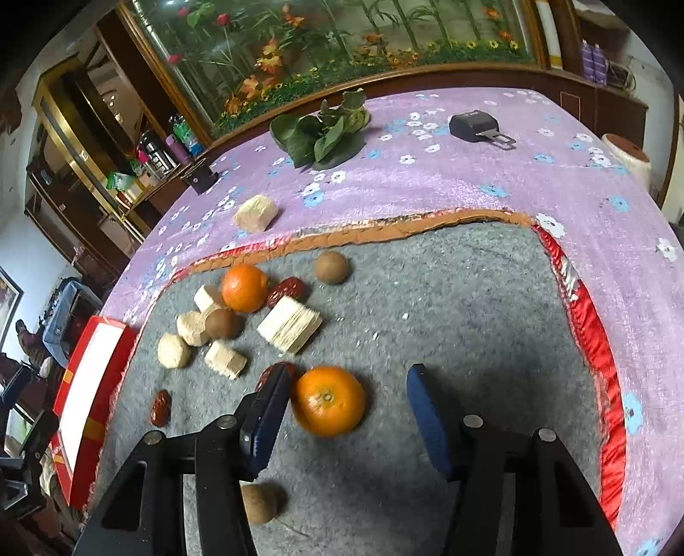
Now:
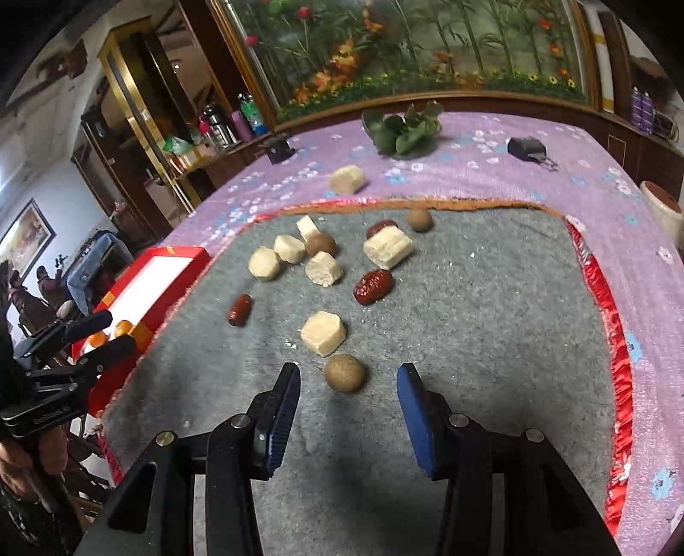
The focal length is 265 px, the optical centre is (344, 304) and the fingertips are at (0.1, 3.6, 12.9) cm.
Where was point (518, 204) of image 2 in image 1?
[468, 217]
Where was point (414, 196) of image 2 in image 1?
[328, 227]
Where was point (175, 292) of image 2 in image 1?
[114, 376]
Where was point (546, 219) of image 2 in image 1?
[512, 235]
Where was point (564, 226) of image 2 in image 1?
[537, 242]
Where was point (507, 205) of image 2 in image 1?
[453, 223]
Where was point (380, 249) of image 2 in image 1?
[275, 337]
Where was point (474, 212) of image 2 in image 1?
[407, 240]
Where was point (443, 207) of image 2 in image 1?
[364, 239]
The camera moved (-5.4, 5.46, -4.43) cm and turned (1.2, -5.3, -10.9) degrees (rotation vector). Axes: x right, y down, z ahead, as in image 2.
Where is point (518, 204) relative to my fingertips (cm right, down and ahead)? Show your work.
Match in image 1: (468, 217)
Lens distortion: too large to triangulate
Estimated depth: about 18.7 cm
Right of the camera: about 15.6 cm
Down from the camera: about -9.0 cm
From the fingertips = (right, down, depth) - fingertips = (15.6, -9.0, 18.7) - (0.1, 3.6, 12.9) = (15.5, -12.6, 5.8) cm
Between the fingers? no
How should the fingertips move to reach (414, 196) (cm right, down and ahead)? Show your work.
Match in image 1: (328, 227)
Lens distortion: too large to triangulate
Estimated depth: about 25.1 cm
Right of the camera: about 7.3 cm
Down from the camera: about -11.2 cm
From the fingertips = (right, down, depth) - fingertips = (7.3, -11.2, 25.1) - (0.1, 3.6, 12.9) = (7.2, -14.8, 12.2) cm
Between the fingers? no
